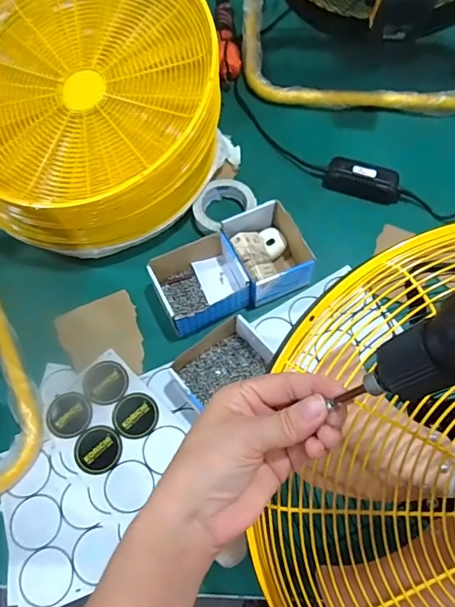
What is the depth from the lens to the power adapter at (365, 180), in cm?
80.0
